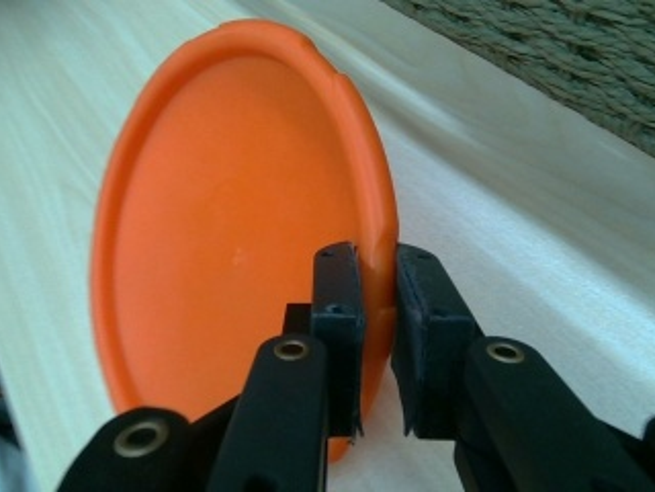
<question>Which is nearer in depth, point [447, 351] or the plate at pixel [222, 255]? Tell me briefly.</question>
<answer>It looks like point [447, 351] is nearer.</answer>
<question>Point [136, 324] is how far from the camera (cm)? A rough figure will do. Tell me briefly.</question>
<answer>Maybe 17cm.</answer>
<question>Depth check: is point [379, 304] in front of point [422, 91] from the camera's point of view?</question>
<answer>Yes</answer>
